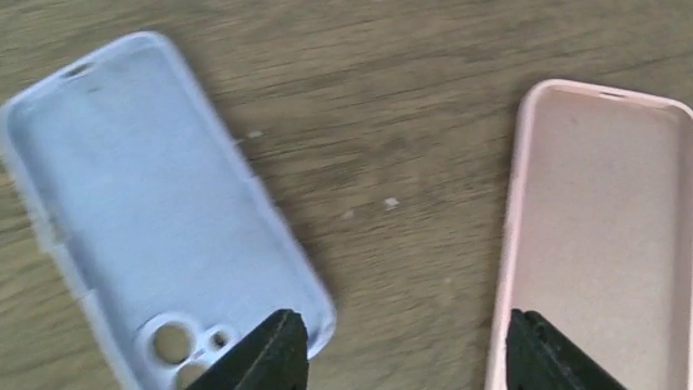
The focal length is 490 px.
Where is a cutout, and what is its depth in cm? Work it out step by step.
Position in the image: (171, 337)
Edge pixels: (157, 329), (186, 358)
Apparent span = √((186 - 157)² + (358 - 329)²) = 41 px
Real span ≈ 1.5 cm
Depth = focal length · real span / apparent span = 490 · 1.5 / 41 = 17.9 cm
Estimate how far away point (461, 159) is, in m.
0.207
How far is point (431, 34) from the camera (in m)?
0.219
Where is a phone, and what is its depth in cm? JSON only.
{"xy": [603, 227], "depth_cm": 20.3}
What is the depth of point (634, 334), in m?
0.194
